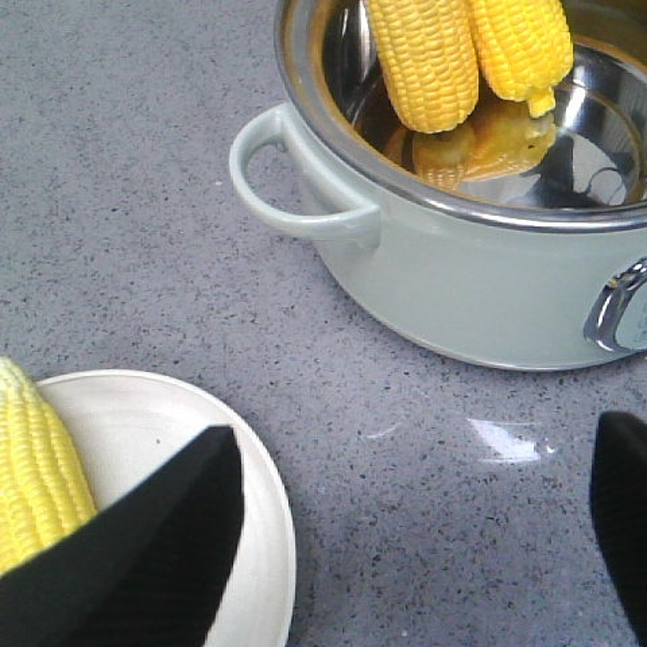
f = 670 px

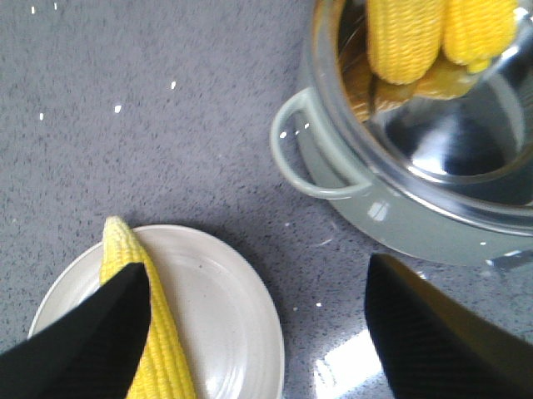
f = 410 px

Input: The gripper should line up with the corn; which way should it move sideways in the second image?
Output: Right
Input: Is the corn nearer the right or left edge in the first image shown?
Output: Right
